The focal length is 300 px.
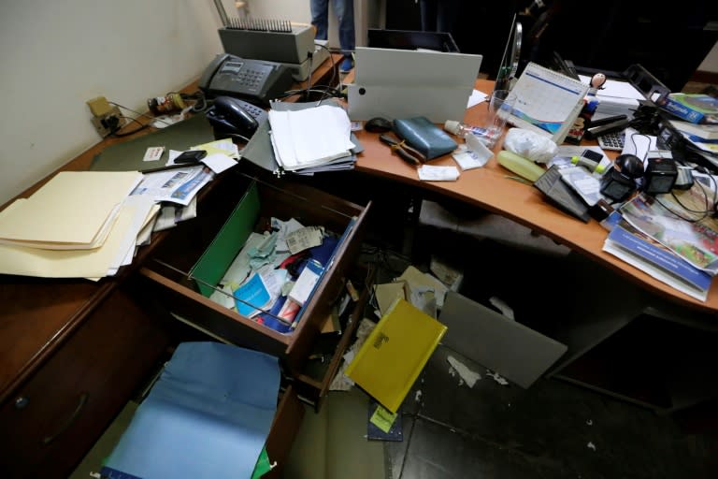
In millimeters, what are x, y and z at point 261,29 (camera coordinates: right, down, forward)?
(-436, -936, 1317)

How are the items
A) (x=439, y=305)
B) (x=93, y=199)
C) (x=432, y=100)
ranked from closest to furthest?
(x=93, y=199)
(x=432, y=100)
(x=439, y=305)

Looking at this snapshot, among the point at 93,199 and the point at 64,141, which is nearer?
the point at 93,199

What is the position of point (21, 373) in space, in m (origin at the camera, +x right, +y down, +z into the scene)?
(-0.61, 0.24, 0.53)

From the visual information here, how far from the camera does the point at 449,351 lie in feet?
4.31

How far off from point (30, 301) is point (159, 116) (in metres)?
0.89

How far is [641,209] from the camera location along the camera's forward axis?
2.68 ft

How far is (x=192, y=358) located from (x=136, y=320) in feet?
0.64

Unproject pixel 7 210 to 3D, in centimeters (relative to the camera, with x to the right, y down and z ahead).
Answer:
(-89, -7, 75)

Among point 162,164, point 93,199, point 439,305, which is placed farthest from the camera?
point 439,305

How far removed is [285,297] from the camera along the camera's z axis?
0.99 m

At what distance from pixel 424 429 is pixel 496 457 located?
0.87 feet

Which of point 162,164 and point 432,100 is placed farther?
point 432,100

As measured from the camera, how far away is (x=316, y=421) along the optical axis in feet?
3.65

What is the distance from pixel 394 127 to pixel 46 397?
120cm

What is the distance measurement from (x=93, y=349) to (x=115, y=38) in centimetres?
110

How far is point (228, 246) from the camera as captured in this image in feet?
3.48

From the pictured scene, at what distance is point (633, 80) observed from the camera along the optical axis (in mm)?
1238

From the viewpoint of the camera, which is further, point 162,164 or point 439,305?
point 439,305

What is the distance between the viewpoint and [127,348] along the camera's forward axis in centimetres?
86

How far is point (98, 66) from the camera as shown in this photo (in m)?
1.05

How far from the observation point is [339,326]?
117 centimetres

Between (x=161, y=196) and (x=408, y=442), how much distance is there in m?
1.17
